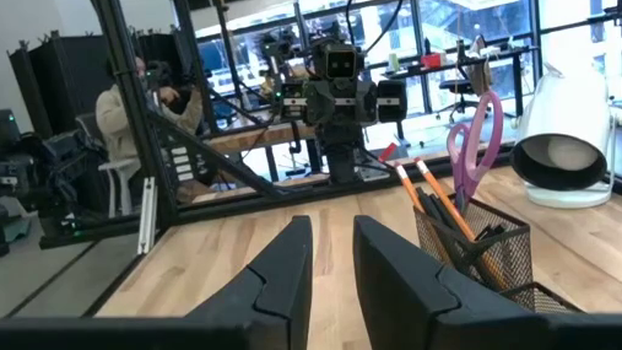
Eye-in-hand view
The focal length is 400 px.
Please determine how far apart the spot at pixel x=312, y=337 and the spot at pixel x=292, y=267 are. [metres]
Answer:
My estimate is 0.351 metres.
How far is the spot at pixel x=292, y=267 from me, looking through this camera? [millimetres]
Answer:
It's about 75 millimetres away.
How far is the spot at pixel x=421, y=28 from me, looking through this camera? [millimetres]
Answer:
Approximately 4899 millimetres.
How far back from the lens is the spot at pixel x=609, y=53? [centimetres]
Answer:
Approximately 390.6 centimetres.
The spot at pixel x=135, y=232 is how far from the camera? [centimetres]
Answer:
The depth is 80.2 centimetres.
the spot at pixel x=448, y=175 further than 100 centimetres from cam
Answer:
No
